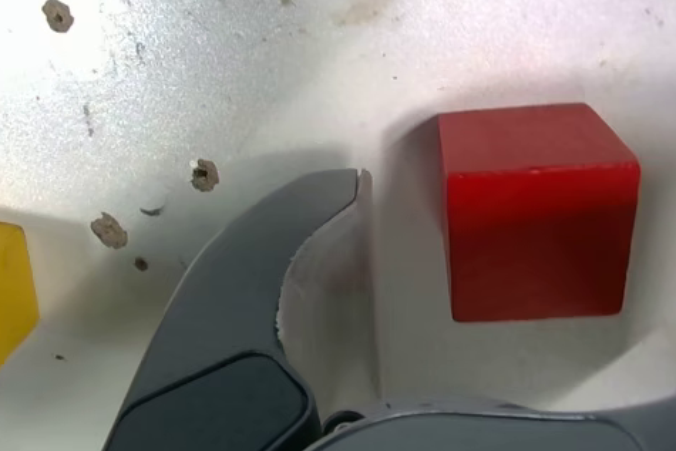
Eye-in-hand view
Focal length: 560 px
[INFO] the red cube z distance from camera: 113 millimetres
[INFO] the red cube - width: 40 millimetres
